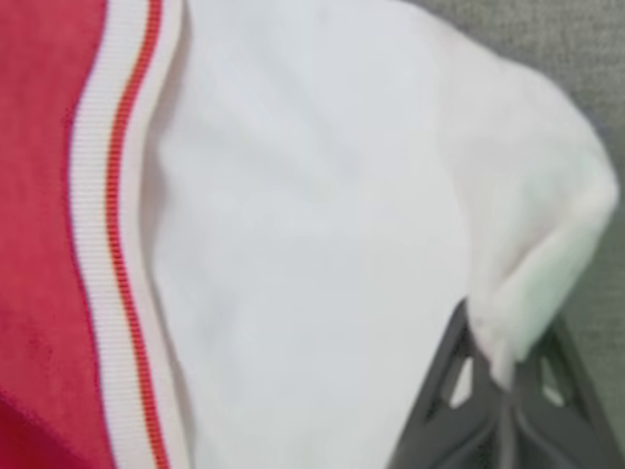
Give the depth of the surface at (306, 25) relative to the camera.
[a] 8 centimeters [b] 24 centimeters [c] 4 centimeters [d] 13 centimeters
[d] 13 centimeters
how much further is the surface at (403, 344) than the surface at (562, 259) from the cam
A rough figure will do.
3 centimeters
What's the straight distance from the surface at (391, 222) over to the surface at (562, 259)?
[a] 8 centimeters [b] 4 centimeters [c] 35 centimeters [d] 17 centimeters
[b] 4 centimeters
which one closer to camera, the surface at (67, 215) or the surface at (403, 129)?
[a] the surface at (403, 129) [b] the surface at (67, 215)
[a] the surface at (403, 129)
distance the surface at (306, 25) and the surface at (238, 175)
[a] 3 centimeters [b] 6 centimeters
[a] 3 centimeters
